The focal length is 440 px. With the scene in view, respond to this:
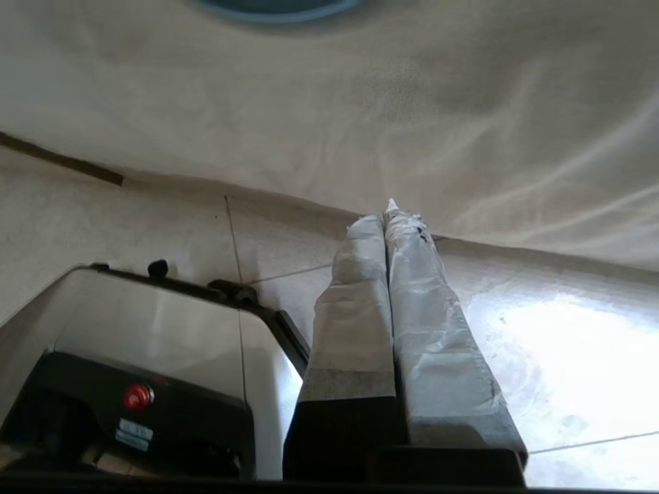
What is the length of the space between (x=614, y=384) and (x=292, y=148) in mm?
591

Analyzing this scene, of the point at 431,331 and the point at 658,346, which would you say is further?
the point at 658,346

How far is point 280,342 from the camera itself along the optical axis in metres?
0.466

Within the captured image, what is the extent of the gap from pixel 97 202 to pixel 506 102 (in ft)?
2.522

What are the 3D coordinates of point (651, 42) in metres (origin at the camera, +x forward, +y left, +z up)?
(0.197, -0.149, 0.095)

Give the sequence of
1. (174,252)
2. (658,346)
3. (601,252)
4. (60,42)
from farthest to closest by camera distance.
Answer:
(174,252) → (658,346) → (601,252) → (60,42)

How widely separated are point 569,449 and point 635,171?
0.532 meters

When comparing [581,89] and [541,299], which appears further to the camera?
[541,299]

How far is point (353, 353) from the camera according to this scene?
8.2 cm

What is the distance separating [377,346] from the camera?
0.269 ft

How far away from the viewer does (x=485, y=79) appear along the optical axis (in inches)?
8.99

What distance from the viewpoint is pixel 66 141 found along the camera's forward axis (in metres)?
0.445

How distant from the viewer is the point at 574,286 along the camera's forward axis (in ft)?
2.087

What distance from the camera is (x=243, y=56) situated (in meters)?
0.253

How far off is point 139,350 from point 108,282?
0.086 meters

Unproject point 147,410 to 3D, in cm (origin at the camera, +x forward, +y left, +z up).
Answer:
(48.8, 19.8, -17.9)

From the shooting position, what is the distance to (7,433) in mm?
498

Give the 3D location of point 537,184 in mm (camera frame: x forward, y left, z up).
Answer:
(259, -125, 38)

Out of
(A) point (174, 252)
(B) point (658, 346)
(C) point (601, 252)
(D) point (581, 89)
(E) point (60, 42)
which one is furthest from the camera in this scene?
(A) point (174, 252)

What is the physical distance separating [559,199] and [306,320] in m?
0.497

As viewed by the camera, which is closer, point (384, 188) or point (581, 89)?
point (581, 89)

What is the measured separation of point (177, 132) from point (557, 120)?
249 millimetres

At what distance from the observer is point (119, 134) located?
366mm
